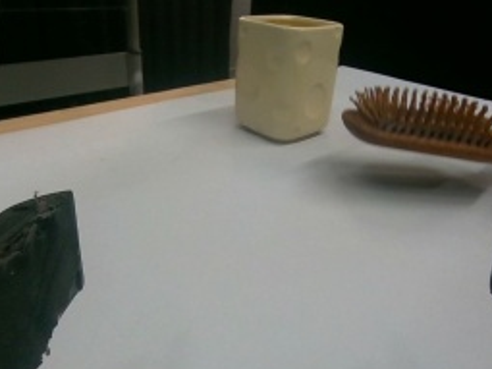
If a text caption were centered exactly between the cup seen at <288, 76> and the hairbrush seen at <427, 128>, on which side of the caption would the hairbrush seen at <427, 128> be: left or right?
Right.
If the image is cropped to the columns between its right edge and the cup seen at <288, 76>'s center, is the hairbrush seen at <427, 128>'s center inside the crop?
Yes.
